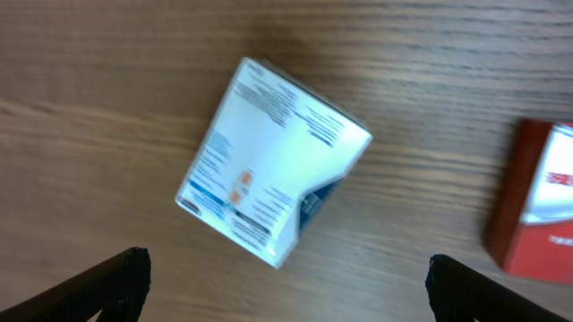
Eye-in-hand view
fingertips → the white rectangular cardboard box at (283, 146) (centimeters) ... 8.4
